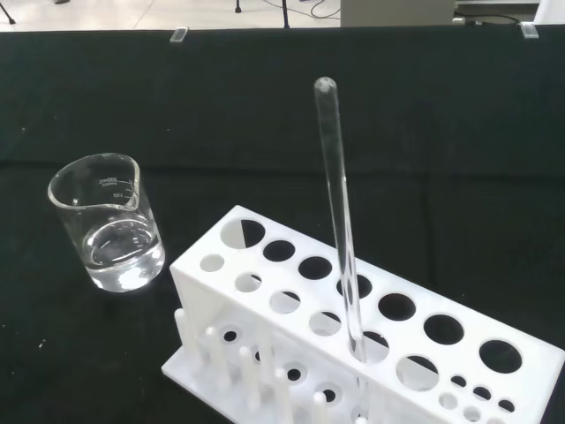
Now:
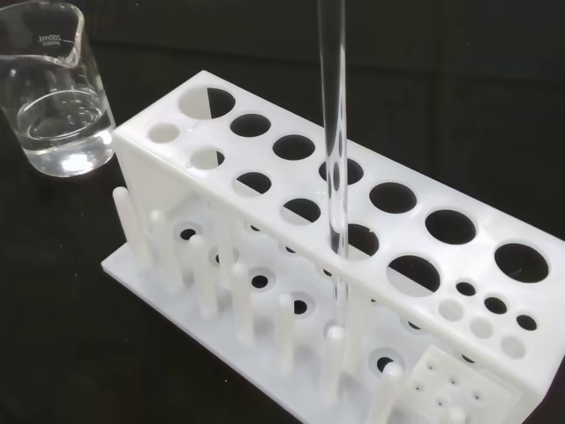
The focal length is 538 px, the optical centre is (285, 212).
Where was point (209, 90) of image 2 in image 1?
[242, 221]
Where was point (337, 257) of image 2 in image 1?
[357, 361]
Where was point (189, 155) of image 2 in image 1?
[234, 280]
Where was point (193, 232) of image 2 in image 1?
[235, 334]
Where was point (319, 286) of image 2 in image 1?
[343, 376]
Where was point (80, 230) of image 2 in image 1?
[141, 338]
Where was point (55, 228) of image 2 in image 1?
[119, 338]
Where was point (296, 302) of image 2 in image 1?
[326, 392]
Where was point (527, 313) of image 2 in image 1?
[507, 398]
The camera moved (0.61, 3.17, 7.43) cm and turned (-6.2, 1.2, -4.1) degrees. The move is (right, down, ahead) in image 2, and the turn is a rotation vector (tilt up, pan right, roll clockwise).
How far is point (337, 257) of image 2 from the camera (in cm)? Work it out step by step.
In image 1: (357, 361)
Lens distortion: small
Without the rotation = (357, 361) rotated by (6.2, -1.2, 4.1) degrees = (335, 304)
Disparity in y = 304 - 257 = 47 px
Pixels from centre = 304 - 212 = 92 px
Depth = (focal length × move down - pixels from centre × move ahead) / disparity = (538 × 3.17 - 92 × 7.43) / 47 = (1705.46 - 683.56) / 47 = 1021.9 / 47 = 21.7 cm
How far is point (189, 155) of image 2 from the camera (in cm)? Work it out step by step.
In image 1: (234, 280)
Lens distortion: small
Without the rotation = (234, 280) rotated by (6.2, -1.2, 4.1) degrees = (220, 217)
Disparity in y = 217 - 155 = 62 px
Pixels from centre = 217 - 212 = 5 px
Depth = (focal length × move down - pixels from centre × move ahead) / disparity = (538 × 3.17 - 5 × 7.43) / 62 = (1705.46 - 37.15) / 62 = 1668.31 / 62 = 26.9 cm
